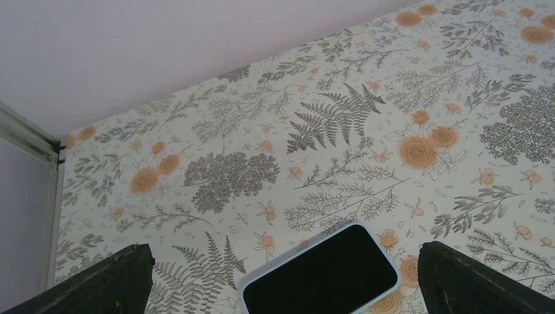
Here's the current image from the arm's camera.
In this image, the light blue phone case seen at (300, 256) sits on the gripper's right.
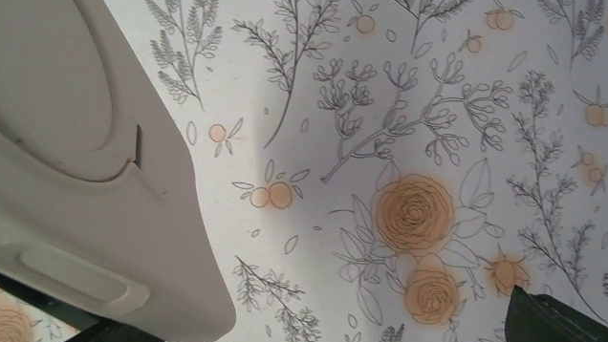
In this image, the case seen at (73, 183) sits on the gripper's left.
